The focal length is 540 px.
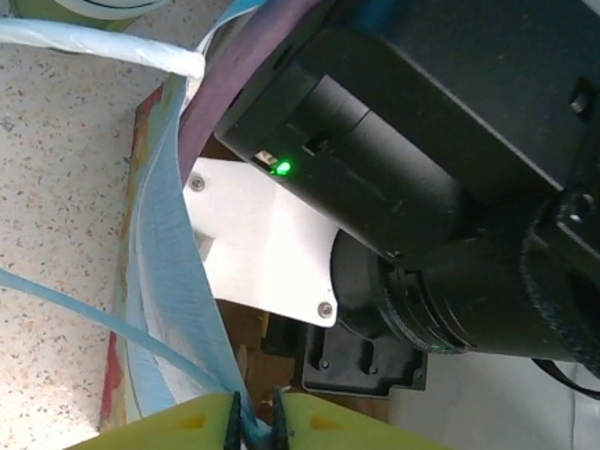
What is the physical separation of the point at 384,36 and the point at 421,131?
20 mm

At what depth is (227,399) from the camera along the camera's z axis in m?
0.084

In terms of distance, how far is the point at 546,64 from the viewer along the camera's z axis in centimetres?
10.0

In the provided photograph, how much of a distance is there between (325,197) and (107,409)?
0.256 m

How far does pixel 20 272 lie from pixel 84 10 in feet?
0.519

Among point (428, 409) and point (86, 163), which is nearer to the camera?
point (428, 409)

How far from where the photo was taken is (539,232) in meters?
0.100

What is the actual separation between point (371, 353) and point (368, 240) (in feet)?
0.323

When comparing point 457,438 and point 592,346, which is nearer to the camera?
point 592,346

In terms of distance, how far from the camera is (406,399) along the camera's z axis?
9.78 inches

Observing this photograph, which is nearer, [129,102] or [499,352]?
[499,352]

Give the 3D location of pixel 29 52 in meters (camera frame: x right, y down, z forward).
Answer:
(-0.160, -0.103, 0.305)

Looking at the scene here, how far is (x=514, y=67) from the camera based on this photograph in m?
0.097

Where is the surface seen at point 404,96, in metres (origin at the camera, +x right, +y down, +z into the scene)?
(0.018, -0.022, 0.095)

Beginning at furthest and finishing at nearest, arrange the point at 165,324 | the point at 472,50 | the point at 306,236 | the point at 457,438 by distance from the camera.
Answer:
the point at 457,438 > the point at 306,236 > the point at 165,324 > the point at 472,50

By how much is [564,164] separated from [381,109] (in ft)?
0.110

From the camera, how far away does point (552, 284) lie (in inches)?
4.13

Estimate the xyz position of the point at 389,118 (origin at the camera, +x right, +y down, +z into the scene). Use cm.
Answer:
(1.6, -2.0, 10.1)

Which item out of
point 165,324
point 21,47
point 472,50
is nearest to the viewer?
point 472,50

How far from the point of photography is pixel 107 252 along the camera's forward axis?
1.080 ft

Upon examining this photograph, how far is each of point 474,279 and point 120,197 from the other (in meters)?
0.251

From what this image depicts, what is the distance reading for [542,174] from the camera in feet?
0.320

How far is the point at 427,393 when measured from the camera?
24.2 centimetres
